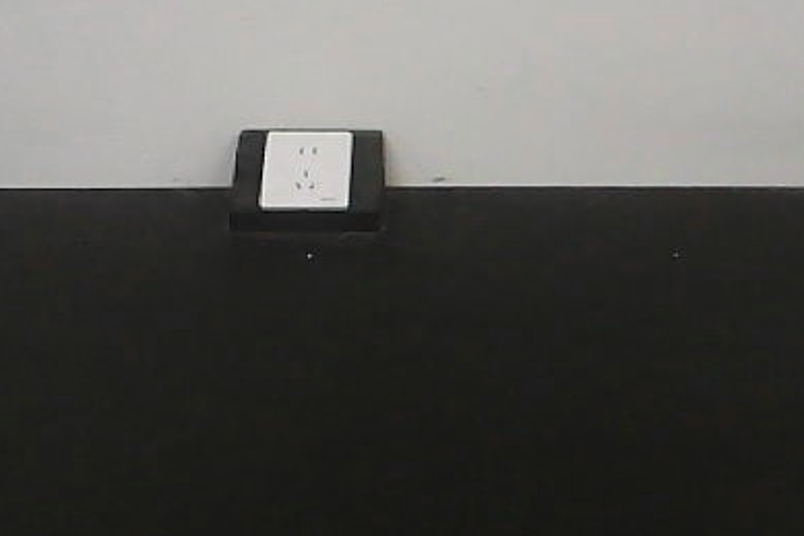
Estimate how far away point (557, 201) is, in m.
1.053
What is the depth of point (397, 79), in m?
1.027
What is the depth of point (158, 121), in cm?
104.2
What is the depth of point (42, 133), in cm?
105.2
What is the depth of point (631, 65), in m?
1.021
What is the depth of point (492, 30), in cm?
100.7
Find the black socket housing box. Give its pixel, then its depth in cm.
(366, 214), 99.0 cm
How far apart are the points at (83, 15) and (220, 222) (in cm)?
24.3
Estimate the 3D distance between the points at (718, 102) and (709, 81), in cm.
2.5
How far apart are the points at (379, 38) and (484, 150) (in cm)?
16.2
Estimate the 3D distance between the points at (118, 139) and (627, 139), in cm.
52.5
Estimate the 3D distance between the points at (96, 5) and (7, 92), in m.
0.140
